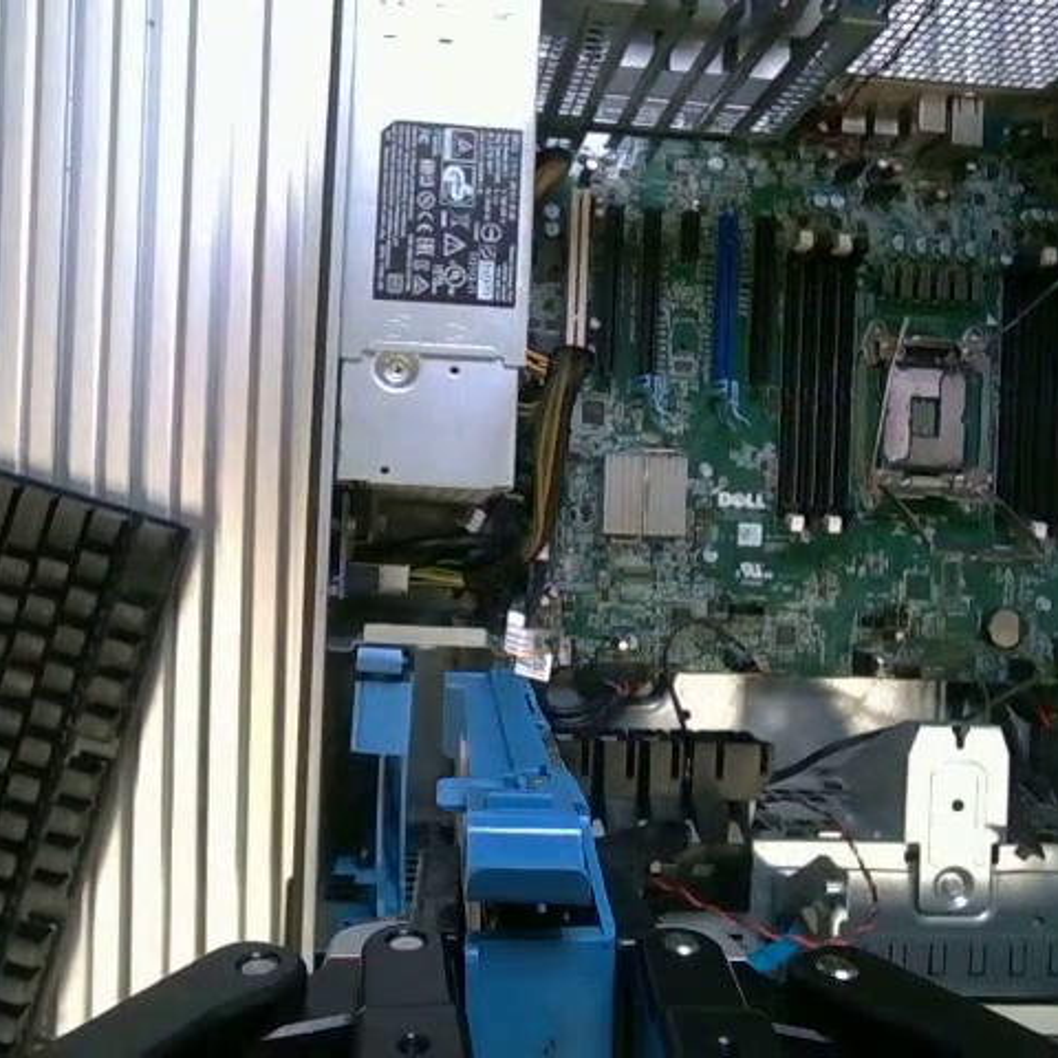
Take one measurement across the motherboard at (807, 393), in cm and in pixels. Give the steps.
True size ≈ 29.0 cm
Edge pixels: (804, 675), (810, 144)
Size in pixels = √((810 − 804)² + (675 − 144)²) = 531 px
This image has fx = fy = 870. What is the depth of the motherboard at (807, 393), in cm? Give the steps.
Depth = focal length × true size / size in pixels = 870 × 29.0 / 531 = 47.5 cm
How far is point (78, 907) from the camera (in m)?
0.463
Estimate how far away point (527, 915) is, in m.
0.122
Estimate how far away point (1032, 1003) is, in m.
0.386
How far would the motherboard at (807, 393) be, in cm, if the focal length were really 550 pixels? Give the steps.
Depth = focal length × true size / size in pixels = 550 × 29.0 / 531 = 30.0 cm
